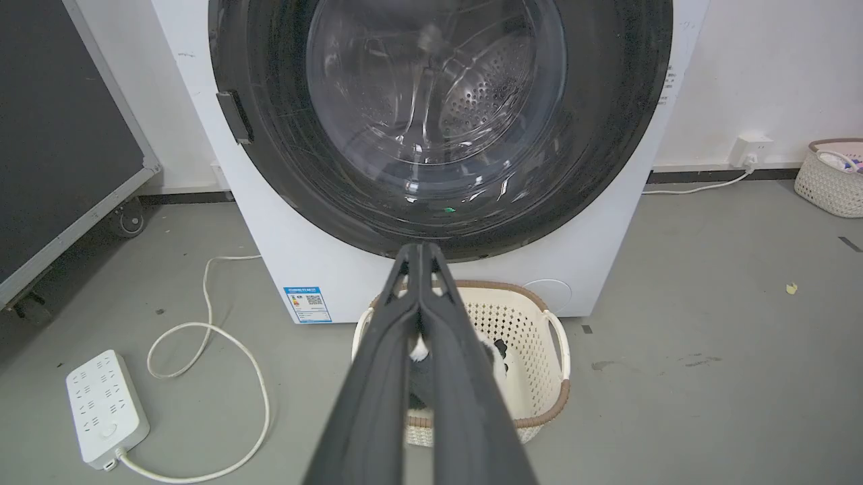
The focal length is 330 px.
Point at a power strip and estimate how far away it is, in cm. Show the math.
Pixel: (104, 407)
Edge pixels: (74, 423), (138, 398)
Apparent size = sqrt((138 - 74)^2 + (423 - 398)^2) = 69 px
True size: about 11.2 cm
Depth = focal length * true size / apparent size = 330 * 11.2 / 69 = 53.6 cm
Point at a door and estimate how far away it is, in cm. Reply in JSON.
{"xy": [607, 135], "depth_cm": 37.9}
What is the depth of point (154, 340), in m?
0.72
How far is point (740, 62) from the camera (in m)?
0.84
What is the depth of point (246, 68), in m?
0.36
